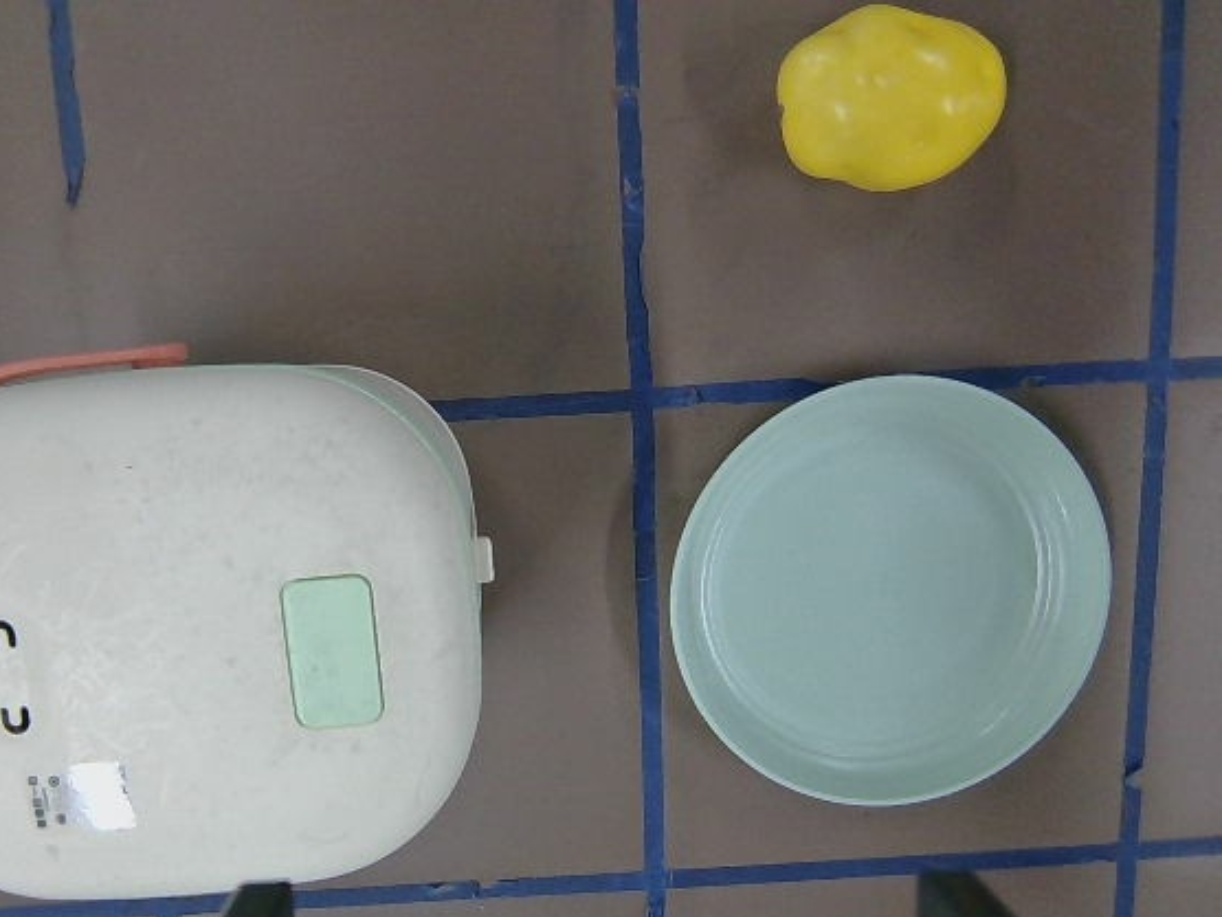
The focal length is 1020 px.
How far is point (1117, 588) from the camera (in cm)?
48.8
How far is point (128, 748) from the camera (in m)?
0.299
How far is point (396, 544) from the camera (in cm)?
29.4
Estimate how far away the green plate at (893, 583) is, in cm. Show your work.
Physical size ≈ 20.3 cm
Edges: (673, 590), (1108, 590)
Apparent size = 1108 − 673 = 435 px
Depth = focal length × physical size / apparent size = 1020 × 20.3 / 435 = 47.6 cm
